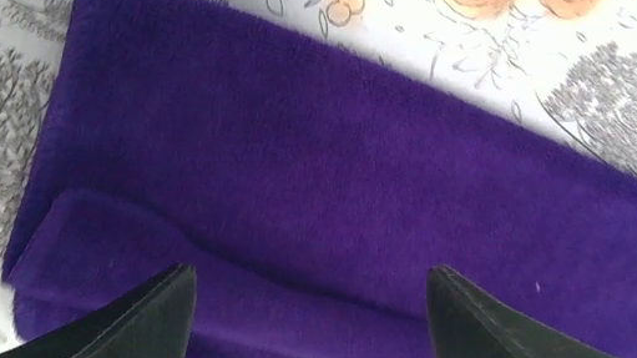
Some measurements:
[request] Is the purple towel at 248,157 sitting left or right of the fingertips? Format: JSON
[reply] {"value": "left"}
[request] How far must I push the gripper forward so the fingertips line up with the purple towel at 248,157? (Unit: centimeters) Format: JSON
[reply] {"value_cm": 4.5}
